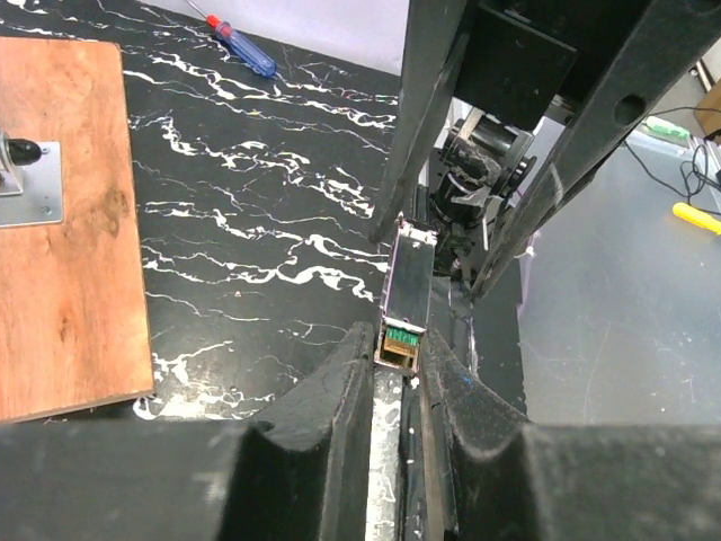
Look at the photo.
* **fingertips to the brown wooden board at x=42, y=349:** 14 in.
